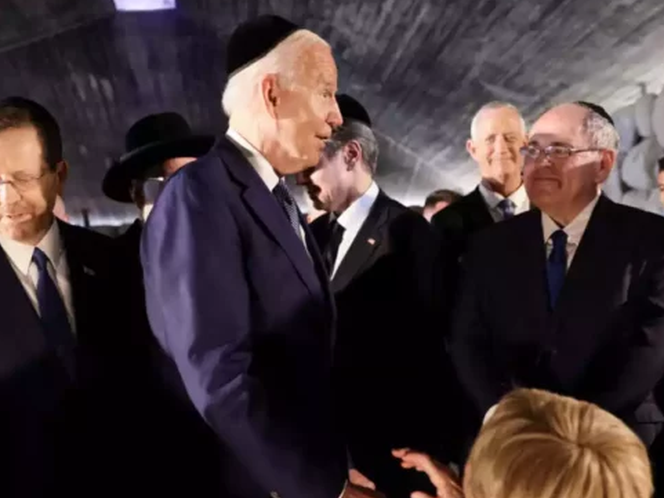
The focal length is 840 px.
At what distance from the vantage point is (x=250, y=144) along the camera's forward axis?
1.47 meters

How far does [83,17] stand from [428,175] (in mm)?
2778

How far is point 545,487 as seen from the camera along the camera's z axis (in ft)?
2.93

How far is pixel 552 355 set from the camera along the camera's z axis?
180 cm

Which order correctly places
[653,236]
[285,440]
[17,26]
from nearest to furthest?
[285,440] → [653,236] → [17,26]

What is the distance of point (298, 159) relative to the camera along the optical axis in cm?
148

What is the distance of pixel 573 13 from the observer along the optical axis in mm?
4035

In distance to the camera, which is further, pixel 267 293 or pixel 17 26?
pixel 17 26

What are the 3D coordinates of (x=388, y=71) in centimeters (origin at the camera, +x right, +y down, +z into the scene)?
(35, -111, 526)

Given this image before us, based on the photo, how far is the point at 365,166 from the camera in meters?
2.26

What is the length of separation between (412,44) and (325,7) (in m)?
0.56

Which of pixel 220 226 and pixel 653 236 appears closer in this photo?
pixel 220 226

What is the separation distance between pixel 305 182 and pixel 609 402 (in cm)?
102

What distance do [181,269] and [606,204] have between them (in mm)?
1036

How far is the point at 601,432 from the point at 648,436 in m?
1.01

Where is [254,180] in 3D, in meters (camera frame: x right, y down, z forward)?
(-0.13, -0.12, 1.42)

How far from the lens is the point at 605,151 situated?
76.2 inches

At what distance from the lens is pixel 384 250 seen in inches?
85.2

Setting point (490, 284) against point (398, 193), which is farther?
point (398, 193)

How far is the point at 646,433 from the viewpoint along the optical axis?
1837 millimetres

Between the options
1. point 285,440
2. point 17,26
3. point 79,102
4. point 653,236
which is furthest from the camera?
point 79,102

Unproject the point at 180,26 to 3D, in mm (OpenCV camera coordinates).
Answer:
(-1048, -1535, 5833)

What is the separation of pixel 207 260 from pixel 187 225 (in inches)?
2.8
